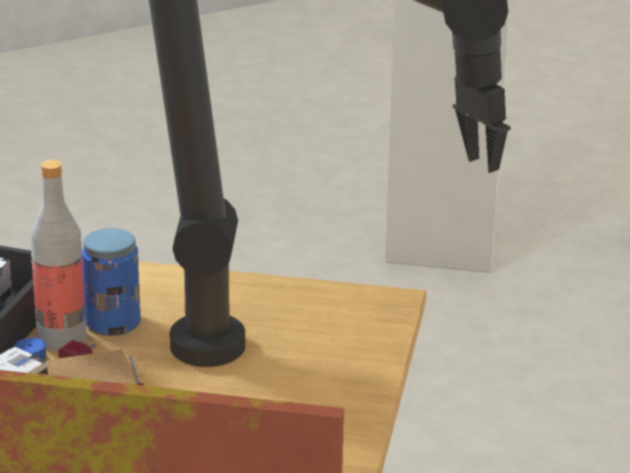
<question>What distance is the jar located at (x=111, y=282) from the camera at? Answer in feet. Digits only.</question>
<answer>8.8</answer>
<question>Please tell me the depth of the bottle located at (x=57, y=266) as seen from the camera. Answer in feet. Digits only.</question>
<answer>8.6</answer>
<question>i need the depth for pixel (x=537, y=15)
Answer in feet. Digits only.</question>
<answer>20.3</answer>
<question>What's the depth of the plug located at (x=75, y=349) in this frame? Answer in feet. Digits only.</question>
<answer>8.7</answer>
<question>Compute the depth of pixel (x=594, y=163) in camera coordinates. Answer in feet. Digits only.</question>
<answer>16.7</answer>
